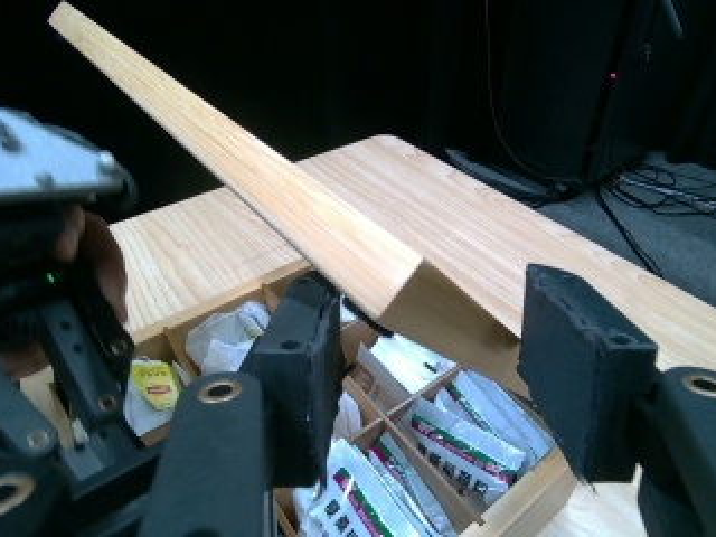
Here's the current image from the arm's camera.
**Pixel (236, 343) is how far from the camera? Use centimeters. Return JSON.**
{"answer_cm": 32.0}

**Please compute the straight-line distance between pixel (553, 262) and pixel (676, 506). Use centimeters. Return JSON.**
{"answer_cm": 44.0}

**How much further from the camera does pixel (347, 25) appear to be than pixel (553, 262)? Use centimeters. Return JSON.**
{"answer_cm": 86.3}

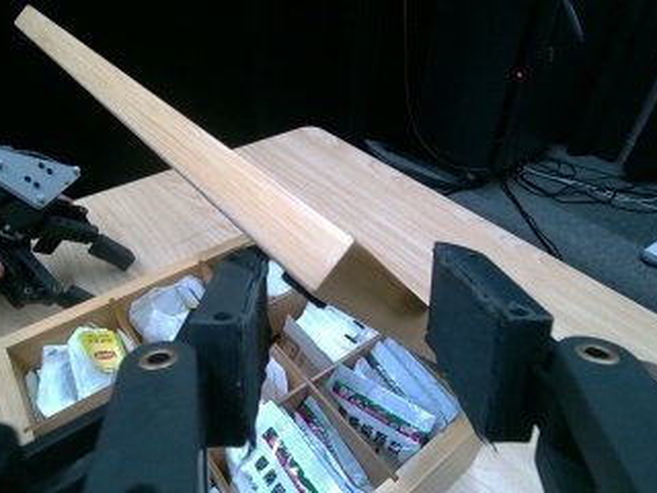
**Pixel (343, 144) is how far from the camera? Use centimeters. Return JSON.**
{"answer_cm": 66.8}

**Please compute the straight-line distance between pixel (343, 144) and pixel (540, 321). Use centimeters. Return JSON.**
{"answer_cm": 61.8}

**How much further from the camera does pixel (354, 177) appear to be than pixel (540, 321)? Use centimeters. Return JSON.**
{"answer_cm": 52.4}

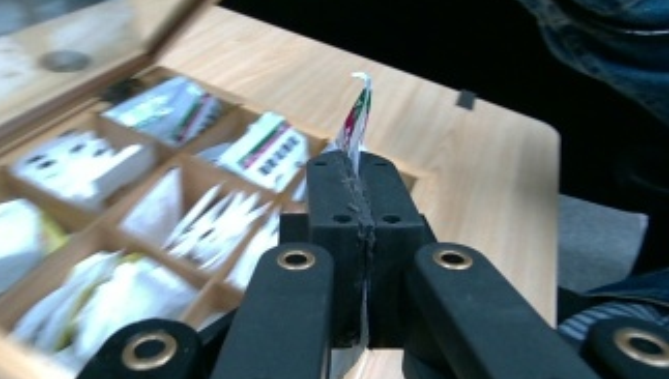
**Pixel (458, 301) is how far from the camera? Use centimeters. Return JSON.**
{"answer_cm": 6.7}

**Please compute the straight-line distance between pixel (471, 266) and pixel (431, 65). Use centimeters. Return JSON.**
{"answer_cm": 74.6}

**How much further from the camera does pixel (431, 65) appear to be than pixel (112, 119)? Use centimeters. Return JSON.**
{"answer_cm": 48.8}

